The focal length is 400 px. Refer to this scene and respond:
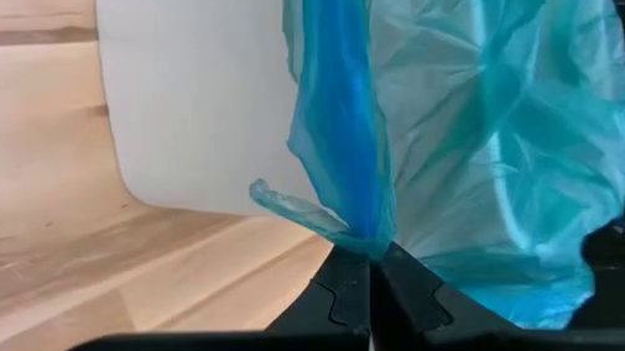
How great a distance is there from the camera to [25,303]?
0.872 feet

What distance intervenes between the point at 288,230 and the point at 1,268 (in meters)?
0.24

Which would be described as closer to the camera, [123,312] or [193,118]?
[123,312]

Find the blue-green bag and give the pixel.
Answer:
(490, 114)

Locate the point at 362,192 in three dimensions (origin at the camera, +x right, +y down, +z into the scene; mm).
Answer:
(13, 4, 103)

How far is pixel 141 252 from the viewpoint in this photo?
12.56 inches

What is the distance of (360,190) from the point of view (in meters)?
0.10

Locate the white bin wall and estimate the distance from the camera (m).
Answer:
[199, 89], 0.362 m

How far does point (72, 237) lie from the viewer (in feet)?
0.94

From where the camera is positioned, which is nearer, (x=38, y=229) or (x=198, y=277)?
(x=38, y=229)

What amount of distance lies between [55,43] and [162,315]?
0.713ft

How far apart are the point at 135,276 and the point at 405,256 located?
0.28 metres

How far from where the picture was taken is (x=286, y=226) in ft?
1.39

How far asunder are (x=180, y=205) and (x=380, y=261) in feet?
0.95

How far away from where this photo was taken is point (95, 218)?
0.30 meters

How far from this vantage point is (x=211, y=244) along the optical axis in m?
0.36

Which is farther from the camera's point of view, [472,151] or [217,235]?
[217,235]

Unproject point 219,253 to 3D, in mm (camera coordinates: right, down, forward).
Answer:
(-84, 71, 367)

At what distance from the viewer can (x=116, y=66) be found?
0.31 meters
